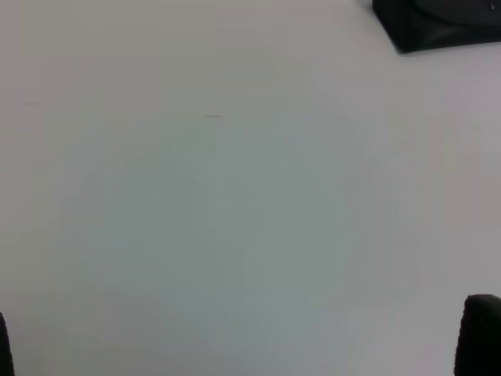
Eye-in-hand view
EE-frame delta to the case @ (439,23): Right 0.188 meters; up 0.036 meters; forward 0.391 meters.
